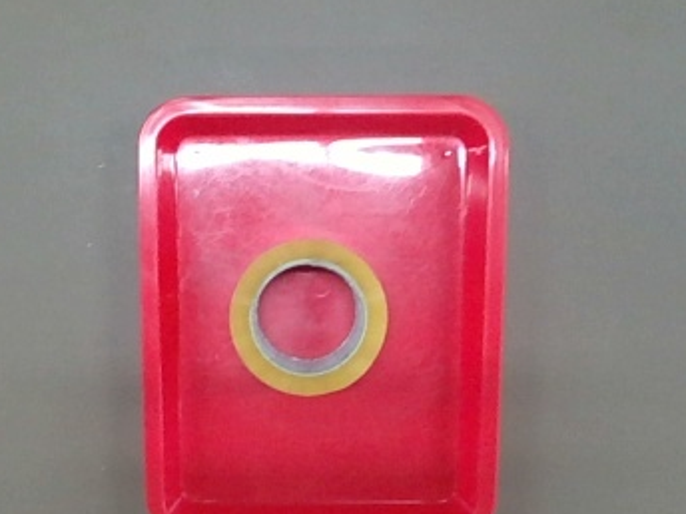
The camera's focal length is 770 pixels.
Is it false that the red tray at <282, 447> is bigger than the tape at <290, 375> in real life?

No.

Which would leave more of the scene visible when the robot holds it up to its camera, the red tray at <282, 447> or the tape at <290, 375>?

The tape.

